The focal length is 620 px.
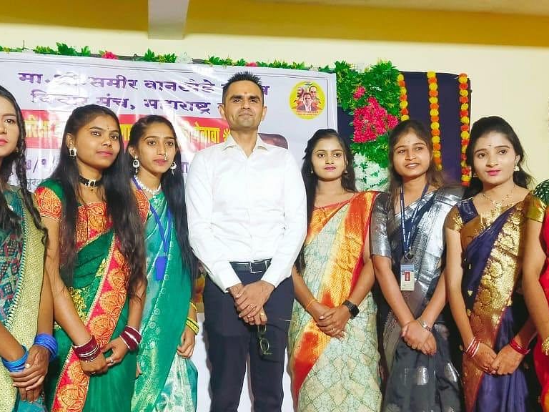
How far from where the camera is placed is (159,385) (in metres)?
2.89

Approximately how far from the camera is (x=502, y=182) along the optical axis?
3.03m

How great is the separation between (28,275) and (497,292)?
2.02 metres

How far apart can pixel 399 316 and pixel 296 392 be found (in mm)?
671

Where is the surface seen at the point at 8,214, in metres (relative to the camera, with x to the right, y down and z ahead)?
(-1.00, 0.03, 2.30)

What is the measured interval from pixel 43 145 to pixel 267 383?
2.21 m

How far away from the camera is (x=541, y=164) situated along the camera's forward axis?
5.36m

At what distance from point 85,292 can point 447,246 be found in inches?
68.1

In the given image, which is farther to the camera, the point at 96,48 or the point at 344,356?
the point at 96,48

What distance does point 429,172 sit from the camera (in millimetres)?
3385

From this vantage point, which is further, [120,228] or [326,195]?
[326,195]

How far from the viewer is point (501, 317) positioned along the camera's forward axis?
2.84 meters

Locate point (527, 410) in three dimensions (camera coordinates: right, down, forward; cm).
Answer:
(111, 89, 276)

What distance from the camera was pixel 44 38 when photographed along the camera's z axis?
4426 millimetres

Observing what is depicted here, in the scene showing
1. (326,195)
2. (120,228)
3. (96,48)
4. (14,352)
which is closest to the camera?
(14,352)

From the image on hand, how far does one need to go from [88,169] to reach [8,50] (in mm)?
1619

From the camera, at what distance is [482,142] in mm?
3022

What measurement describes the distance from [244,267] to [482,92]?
320cm

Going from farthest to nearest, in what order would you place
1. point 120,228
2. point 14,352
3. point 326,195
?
point 326,195
point 120,228
point 14,352

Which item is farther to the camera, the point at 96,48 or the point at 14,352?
the point at 96,48

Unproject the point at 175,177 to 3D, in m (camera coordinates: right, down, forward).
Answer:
(-0.52, -0.15, 3.21)

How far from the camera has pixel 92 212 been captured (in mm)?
2759

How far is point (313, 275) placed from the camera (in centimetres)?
327
